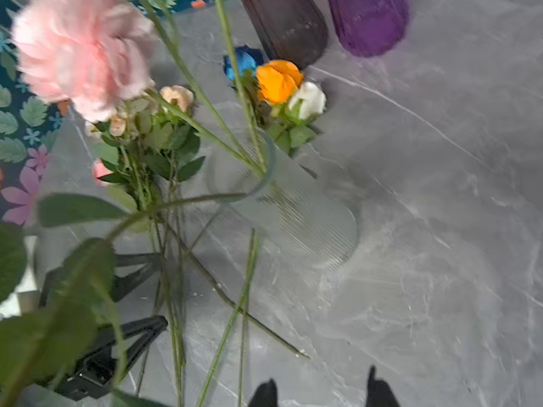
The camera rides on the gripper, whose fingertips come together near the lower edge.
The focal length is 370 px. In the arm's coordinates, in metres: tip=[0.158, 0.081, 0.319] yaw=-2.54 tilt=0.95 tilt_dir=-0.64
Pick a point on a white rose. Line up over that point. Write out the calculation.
White rose: at (311, 96)
Where the gripper would land: (448, 372)
Gap right in the image ≈ -0.130 m
Gap up in the image ≈ 0.323 m
Image right, in the arm's axes = (cos(yaw), sin(yaw)) = (cos(-2.54), sin(-2.54)) = (-0.824, -0.566)
Image up, in the arm's axes = (-sin(yaw), cos(yaw)) = (0.566, -0.824)
Move = gap right · image right + gap up · image up = -0.130 · (-0.824, -0.566) + 0.323 · (0.566, -0.824) = (0.290, -0.193) m
New position = tip + move = (0.158, 0.081) + (0.290, -0.193) = (0.448, -0.112) m
Distance to move = √(0.290² + (-0.193)²) = 0.348 m
Lined up to begin with (within 0.02 m)? 0.348 ≥ 0.02, so no
